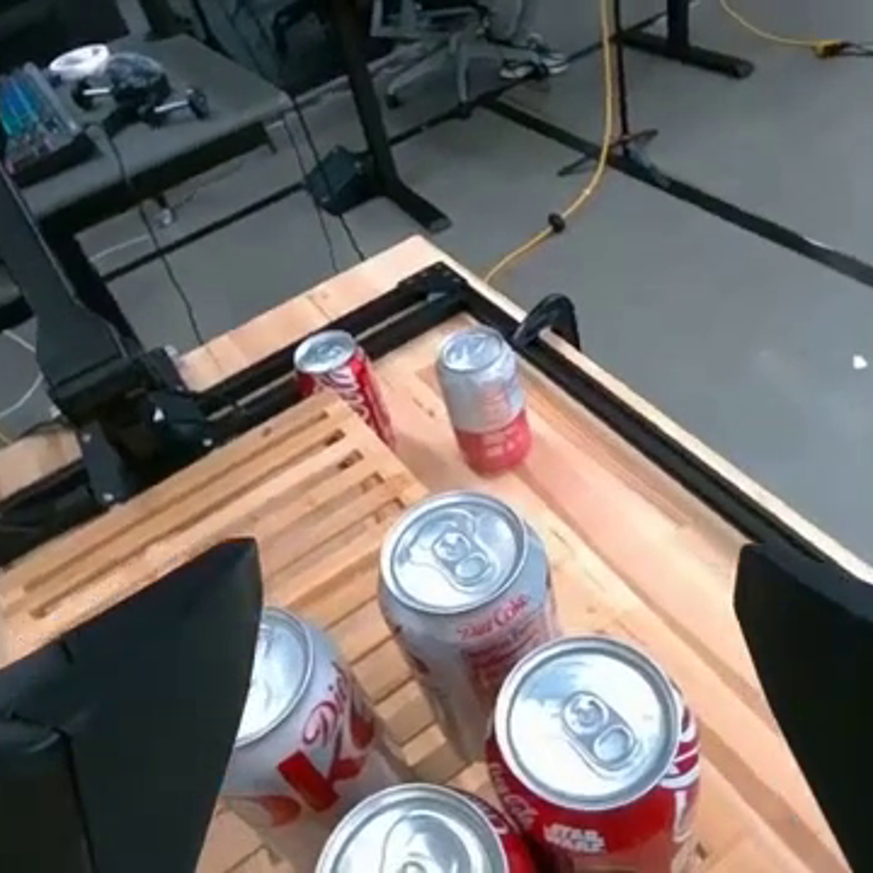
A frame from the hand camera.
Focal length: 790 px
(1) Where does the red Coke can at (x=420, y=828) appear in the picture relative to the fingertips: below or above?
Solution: below
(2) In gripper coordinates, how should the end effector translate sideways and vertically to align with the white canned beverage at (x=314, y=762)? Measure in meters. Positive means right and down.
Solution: (-0.056, 0.144)
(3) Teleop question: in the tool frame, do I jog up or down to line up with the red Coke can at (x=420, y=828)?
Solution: down
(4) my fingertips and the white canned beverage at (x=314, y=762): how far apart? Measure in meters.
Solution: 0.193
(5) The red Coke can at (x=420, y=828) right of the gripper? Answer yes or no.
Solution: no
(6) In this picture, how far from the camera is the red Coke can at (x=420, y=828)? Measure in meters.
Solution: 0.217
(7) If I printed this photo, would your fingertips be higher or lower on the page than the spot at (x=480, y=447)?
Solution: lower
